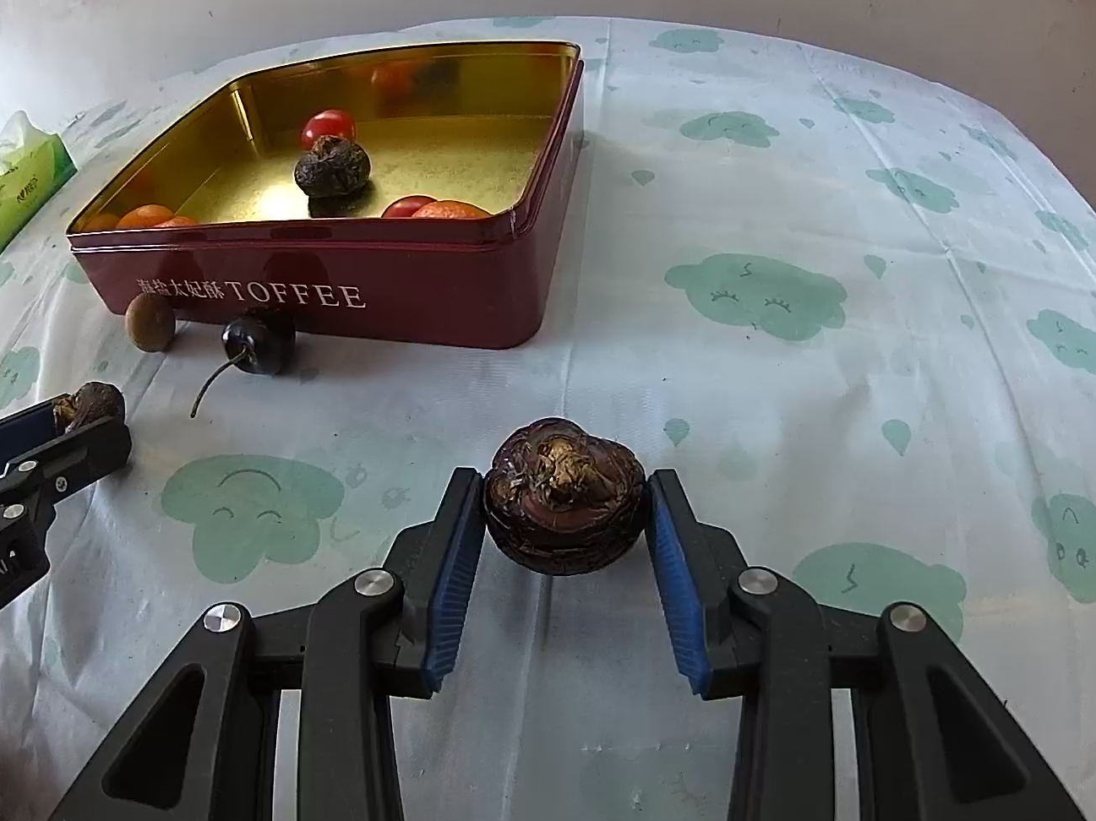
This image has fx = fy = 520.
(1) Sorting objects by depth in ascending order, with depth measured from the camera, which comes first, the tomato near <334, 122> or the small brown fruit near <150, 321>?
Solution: the small brown fruit
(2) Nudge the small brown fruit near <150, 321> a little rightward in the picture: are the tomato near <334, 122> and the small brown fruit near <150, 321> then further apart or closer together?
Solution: closer together
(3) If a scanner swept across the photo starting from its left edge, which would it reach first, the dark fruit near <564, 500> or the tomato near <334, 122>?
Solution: the tomato
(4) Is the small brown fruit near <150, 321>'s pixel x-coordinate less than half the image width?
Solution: yes
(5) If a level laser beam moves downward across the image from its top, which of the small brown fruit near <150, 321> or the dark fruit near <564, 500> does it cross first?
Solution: the small brown fruit
